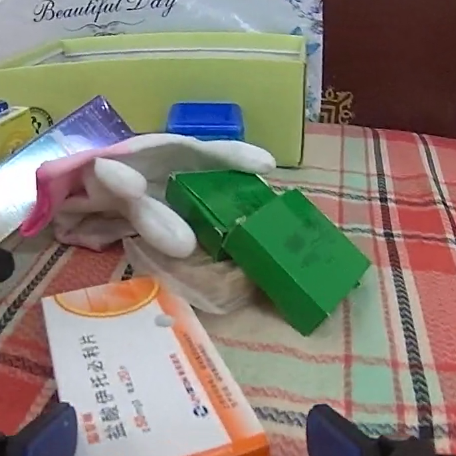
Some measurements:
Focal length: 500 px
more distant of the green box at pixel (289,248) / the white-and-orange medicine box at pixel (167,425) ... the green box
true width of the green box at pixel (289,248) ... 61 millimeters
